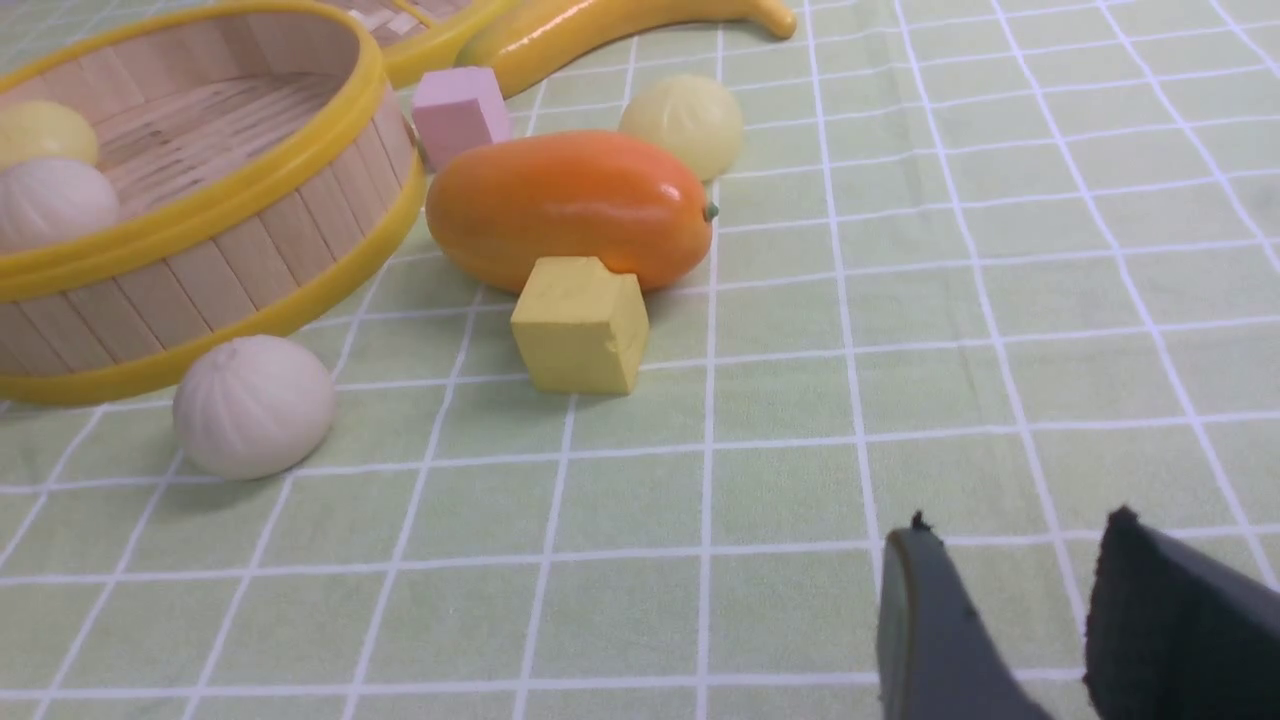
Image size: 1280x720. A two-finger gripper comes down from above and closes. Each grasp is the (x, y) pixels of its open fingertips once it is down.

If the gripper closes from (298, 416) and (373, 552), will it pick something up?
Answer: No

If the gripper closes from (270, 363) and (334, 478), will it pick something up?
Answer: Yes

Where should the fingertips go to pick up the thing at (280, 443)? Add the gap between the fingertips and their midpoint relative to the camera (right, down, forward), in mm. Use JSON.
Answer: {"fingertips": [[185, 512], [358, 356]], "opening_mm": 78, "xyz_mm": [-131, 18, 314]}

